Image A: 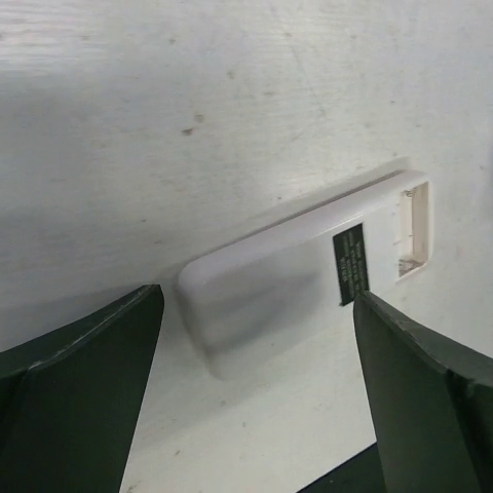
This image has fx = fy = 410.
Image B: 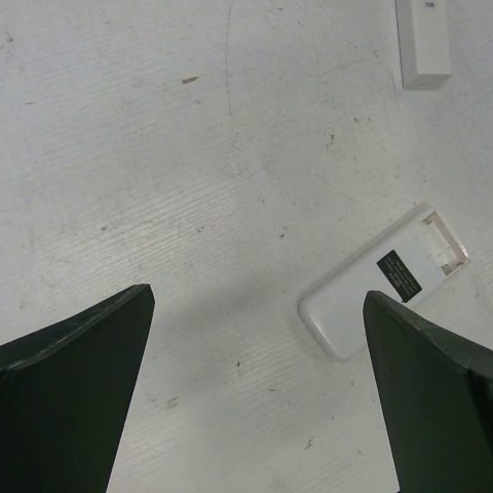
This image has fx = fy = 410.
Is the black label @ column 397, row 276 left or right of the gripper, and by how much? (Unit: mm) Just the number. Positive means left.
-95
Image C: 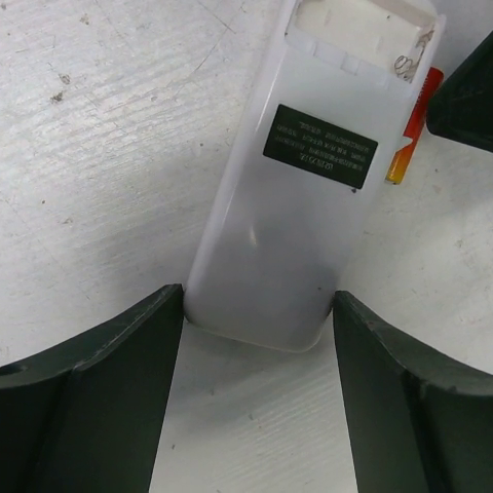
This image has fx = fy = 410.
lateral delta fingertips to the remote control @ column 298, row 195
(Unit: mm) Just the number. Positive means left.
-14
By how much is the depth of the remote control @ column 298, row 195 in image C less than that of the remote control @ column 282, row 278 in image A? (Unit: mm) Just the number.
28
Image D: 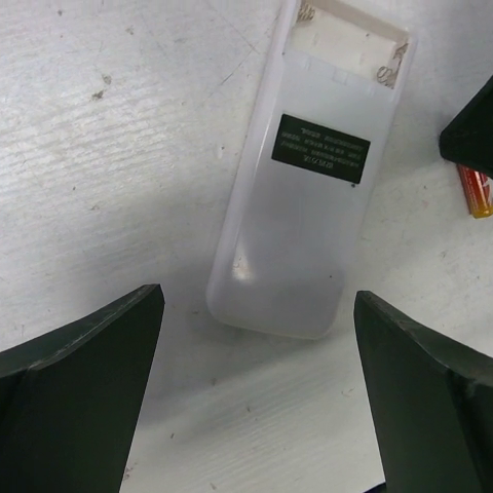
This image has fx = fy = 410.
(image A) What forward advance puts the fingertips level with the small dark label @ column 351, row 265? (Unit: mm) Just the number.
28
